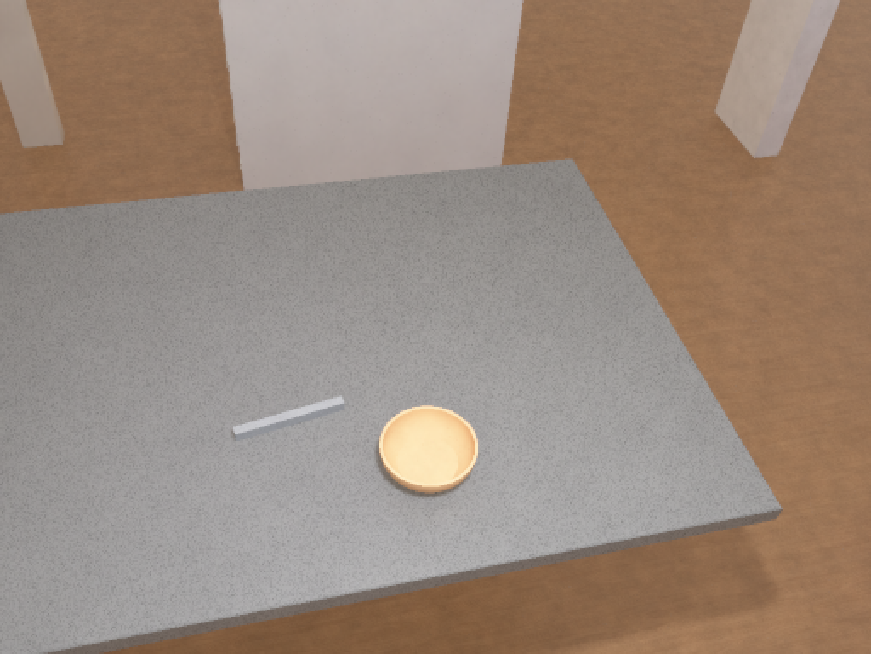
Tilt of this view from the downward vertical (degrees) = 45
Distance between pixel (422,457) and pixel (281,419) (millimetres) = 203
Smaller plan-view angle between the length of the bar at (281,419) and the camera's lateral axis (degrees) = 23
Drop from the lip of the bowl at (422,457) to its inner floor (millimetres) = 38
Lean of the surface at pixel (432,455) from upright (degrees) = 90
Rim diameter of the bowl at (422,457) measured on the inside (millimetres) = 123
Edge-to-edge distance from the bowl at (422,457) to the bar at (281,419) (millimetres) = 86
